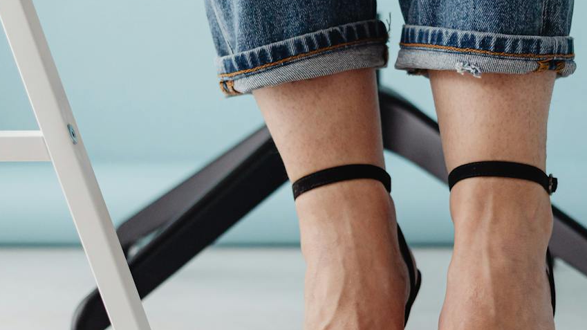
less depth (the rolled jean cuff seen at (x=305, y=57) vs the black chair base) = the rolled jean cuff
